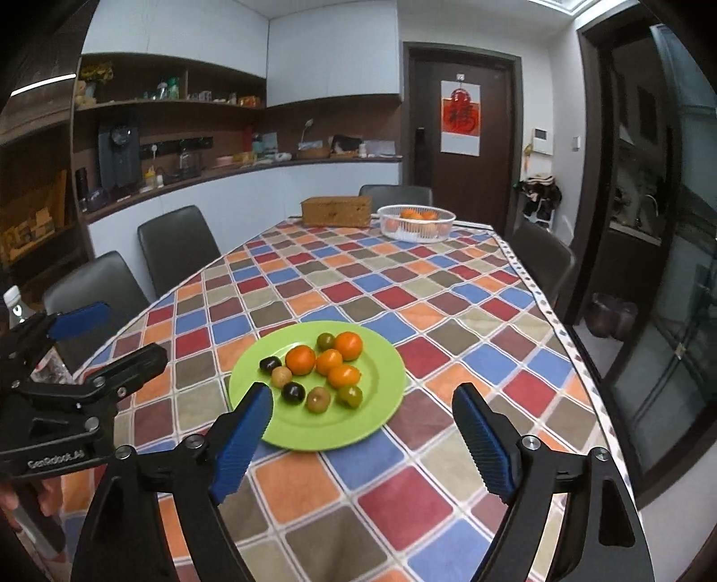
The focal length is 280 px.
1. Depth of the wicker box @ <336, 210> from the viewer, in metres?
Somewhere near 0.966 metres.
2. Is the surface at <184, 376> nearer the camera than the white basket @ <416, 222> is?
Yep.
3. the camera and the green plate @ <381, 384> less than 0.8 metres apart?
Yep.
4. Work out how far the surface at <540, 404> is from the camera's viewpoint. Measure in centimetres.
It's 29.5 centimetres away.
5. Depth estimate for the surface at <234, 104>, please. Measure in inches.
Around 55.6 inches.
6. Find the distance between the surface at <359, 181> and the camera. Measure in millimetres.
Looks like 1883 millimetres.
